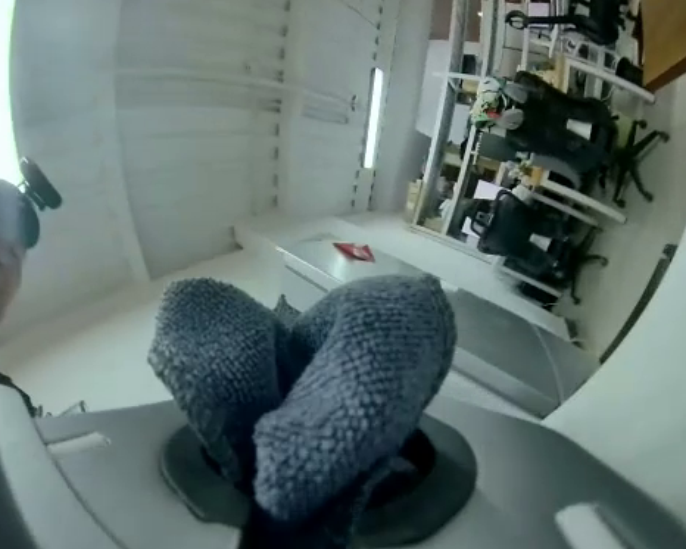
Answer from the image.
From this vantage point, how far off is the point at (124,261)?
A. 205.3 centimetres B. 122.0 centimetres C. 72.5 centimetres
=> B
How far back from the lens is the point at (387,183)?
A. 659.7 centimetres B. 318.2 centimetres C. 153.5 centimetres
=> B
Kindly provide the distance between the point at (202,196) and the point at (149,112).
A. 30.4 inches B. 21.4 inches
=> A
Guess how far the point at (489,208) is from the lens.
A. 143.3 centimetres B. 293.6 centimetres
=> A
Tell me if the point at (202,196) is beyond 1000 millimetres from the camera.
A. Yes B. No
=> A
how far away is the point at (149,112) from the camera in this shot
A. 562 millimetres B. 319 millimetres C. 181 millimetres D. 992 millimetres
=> D
